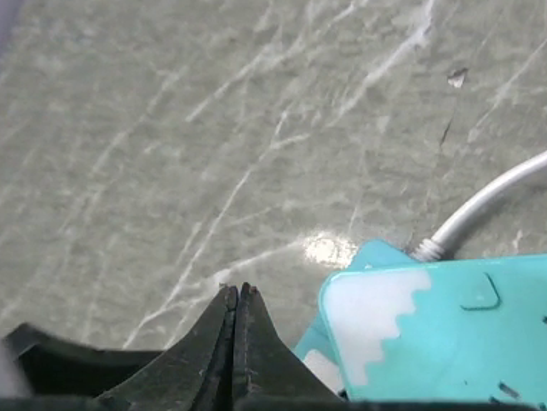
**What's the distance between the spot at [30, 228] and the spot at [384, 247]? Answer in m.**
0.340 m.

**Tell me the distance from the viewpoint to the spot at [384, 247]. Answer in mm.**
278 mm.

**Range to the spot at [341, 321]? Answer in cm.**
24.5 cm.

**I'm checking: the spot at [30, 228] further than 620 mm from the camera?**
Nope.

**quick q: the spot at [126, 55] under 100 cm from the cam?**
Yep.

